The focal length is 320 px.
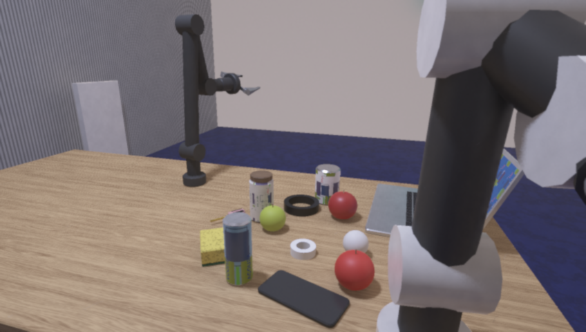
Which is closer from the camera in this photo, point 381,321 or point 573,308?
point 381,321

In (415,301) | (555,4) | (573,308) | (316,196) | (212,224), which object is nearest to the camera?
(555,4)

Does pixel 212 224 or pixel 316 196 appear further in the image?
pixel 316 196

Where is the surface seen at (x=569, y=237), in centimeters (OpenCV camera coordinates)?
(190.6, 49.4, 222.1)

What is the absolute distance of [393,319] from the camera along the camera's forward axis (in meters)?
0.50

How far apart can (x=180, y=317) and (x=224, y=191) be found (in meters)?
0.55

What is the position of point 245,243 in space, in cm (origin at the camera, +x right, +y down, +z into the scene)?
(-8.7, 14.4, 59.4)

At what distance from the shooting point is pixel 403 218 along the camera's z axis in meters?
0.87

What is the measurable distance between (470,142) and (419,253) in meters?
0.15

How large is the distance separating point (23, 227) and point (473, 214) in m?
1.00

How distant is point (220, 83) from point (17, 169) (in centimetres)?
85.6

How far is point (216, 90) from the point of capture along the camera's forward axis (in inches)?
45.85

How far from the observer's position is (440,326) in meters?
0.43

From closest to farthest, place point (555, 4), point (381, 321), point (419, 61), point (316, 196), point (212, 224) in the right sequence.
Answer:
point (555, 4), point (419, 61), point (381, 321), point (212, 224), point (316, 196)

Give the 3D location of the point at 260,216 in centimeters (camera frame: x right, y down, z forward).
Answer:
(-8.1, 12.6, 80.6)

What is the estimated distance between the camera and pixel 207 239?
70.6 cm

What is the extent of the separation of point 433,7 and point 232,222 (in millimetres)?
444

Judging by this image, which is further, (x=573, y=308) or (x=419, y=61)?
(x=573, y=308)

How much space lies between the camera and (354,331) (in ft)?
1.70

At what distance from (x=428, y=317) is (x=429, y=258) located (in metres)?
0.09

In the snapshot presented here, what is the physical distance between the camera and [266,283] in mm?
616

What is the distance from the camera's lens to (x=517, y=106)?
0.991ft

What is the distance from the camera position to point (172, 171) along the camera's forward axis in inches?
49.27
